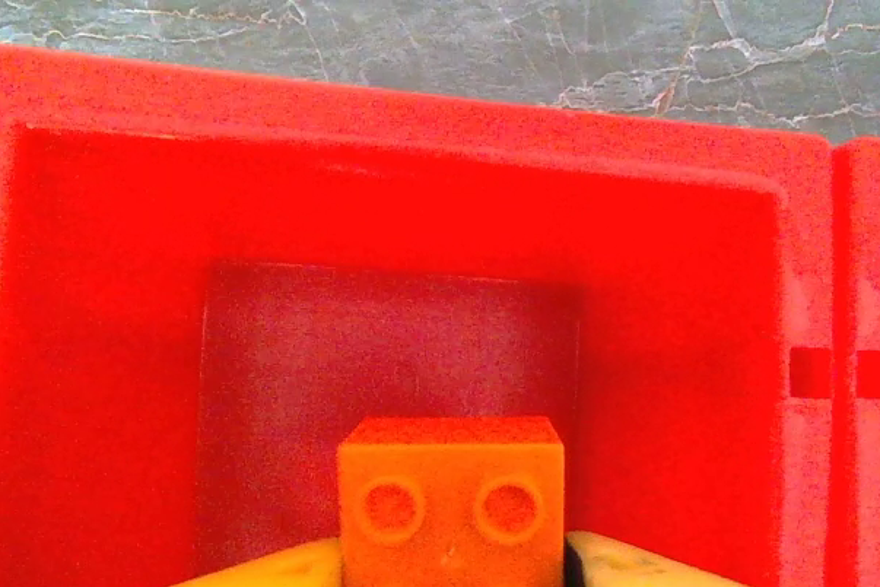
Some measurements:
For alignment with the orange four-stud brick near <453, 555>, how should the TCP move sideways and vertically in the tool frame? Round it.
Right by 0.00 m, up by 0.01 m

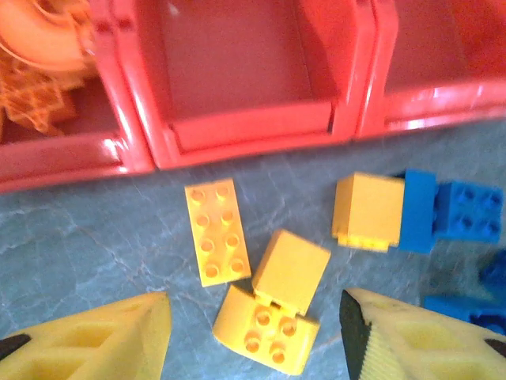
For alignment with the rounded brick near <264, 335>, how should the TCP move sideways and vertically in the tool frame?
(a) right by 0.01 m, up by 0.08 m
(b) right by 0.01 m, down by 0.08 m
b

